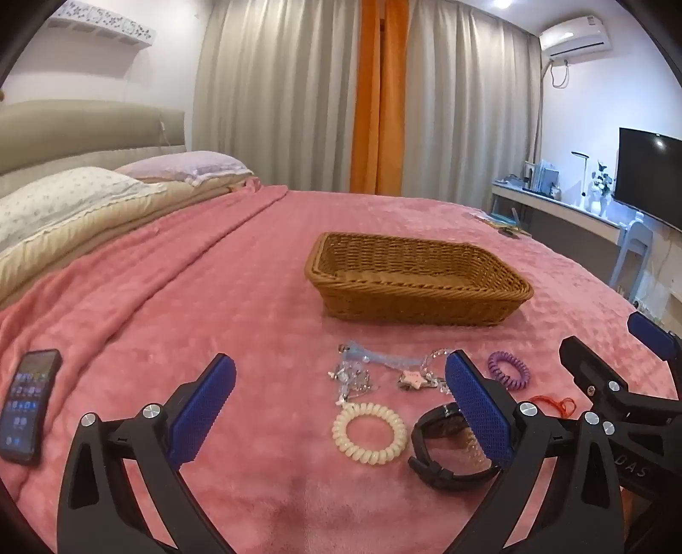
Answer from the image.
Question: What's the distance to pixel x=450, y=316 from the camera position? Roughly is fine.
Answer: approximately 295 millimetres

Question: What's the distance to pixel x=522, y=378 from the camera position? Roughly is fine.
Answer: approximately 211 millimetres

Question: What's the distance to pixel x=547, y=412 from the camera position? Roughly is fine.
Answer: approximately 167 millimetres

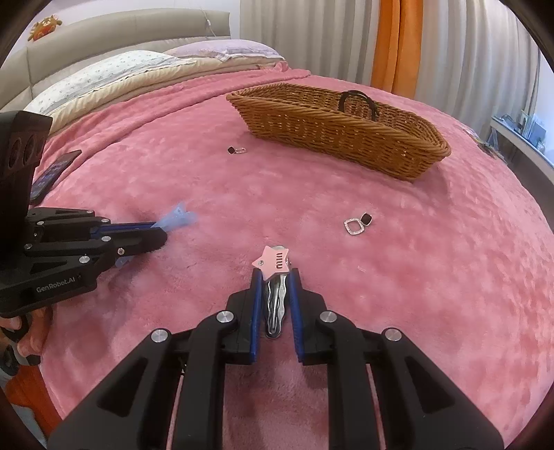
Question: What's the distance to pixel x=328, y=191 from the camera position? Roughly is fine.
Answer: approximately 193 millimetres

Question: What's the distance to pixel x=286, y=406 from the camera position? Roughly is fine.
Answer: approximately 73 millimetres

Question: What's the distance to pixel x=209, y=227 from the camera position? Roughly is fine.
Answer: approximately 155 millimetres

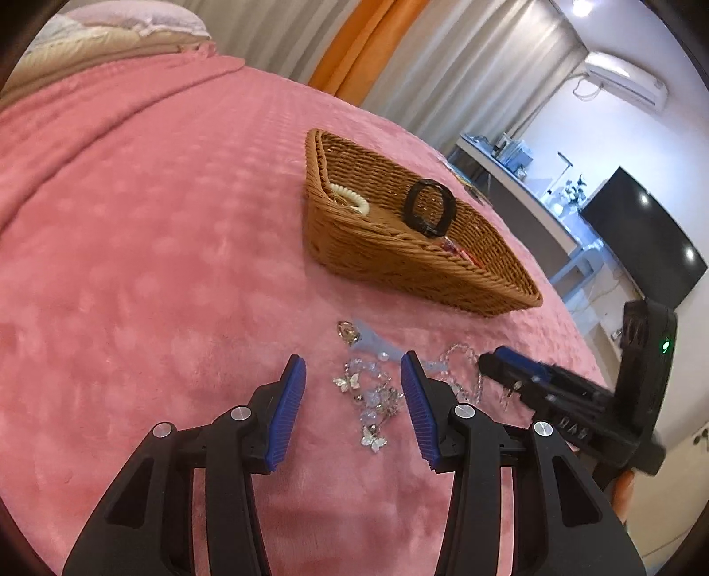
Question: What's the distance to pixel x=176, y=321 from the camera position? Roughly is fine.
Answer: approximately 119 millimetres

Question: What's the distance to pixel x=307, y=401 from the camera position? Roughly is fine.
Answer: approximately 131 millimetres

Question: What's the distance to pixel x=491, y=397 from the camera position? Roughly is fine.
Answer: approximately 206 millimetres

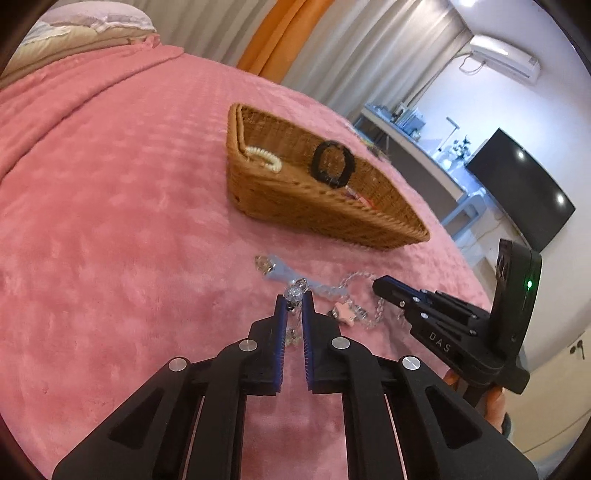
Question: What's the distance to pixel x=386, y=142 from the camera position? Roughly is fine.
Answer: approximately 2175 millimetres

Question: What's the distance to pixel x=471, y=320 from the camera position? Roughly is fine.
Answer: approximately 154 millimetres

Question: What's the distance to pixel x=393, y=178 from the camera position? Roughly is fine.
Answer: approximately 758 millimetres

